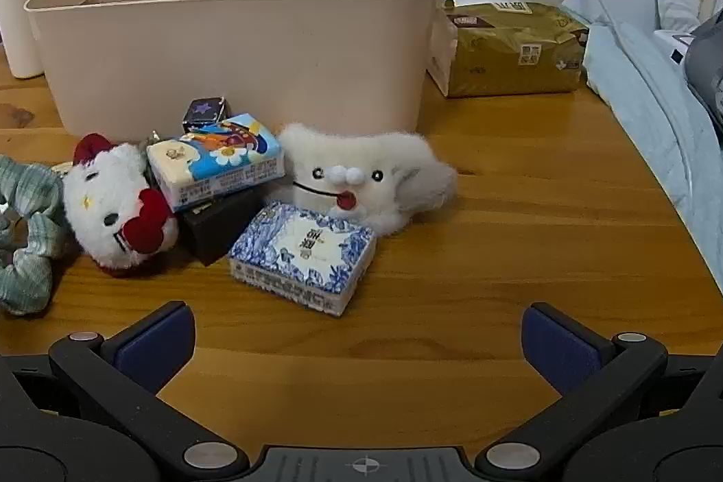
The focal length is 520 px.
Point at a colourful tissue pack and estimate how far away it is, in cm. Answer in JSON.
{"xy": [226, 155], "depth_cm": 25.6}
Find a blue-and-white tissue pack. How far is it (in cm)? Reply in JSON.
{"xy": [310, 258], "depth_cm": 24.7}
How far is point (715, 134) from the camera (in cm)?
45.4
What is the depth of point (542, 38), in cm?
40.1
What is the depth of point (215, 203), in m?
0.263
